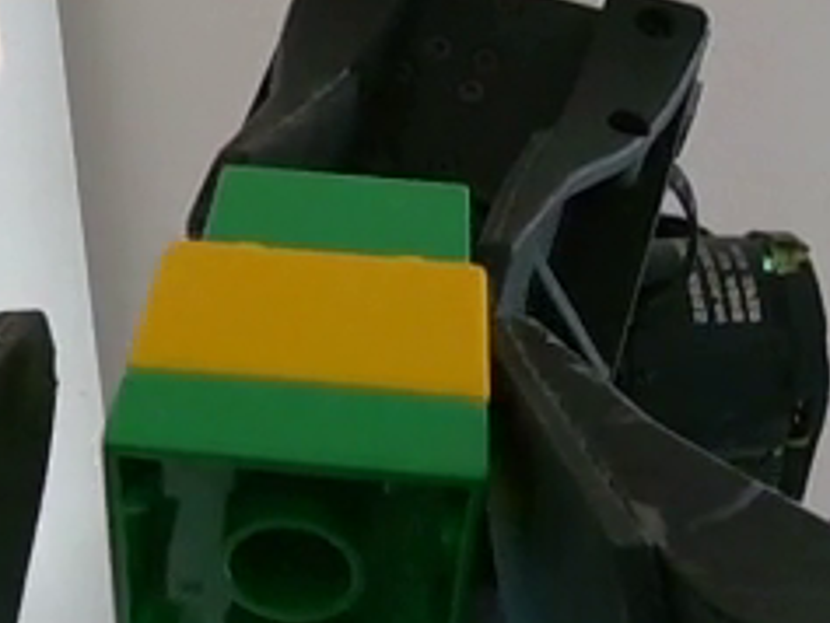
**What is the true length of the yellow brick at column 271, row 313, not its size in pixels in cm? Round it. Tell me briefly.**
around 3 centimetres

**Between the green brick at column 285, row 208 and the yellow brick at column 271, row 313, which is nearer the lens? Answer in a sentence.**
That would be the yellow brick.

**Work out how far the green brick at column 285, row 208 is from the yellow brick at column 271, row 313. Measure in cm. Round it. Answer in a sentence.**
It's about 3 centimetres.

